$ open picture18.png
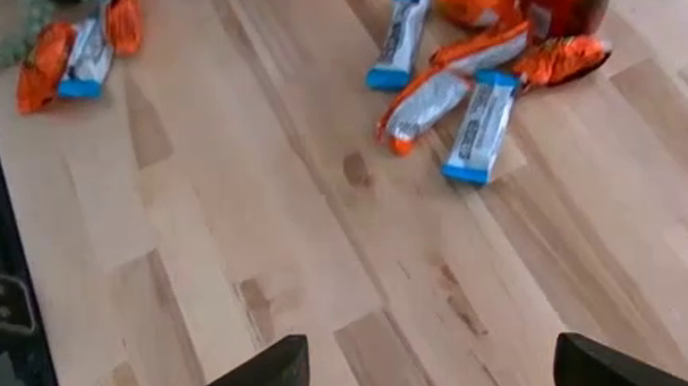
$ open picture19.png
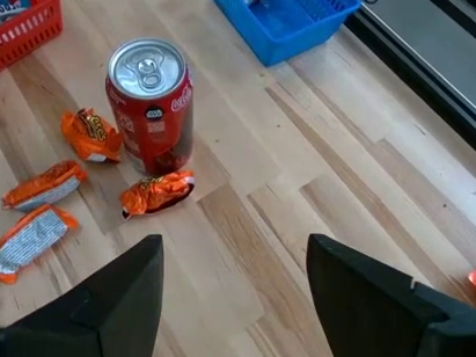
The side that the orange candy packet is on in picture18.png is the right.
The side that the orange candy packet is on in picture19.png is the left.
